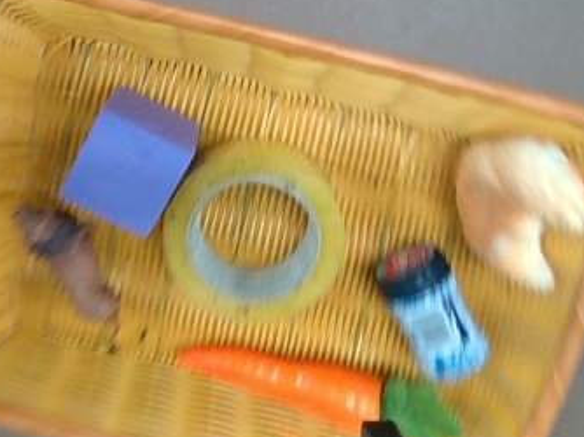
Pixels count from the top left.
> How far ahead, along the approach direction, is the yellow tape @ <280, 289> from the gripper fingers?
approx. 26.7 cm
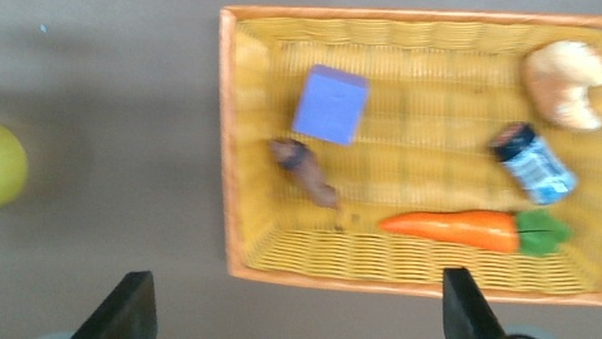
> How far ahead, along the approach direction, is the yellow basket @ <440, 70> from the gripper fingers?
approx. 37.1 cm
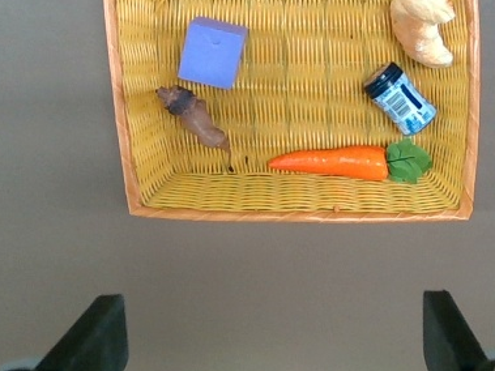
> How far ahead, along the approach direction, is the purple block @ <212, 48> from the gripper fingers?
approx. 38.7 cm
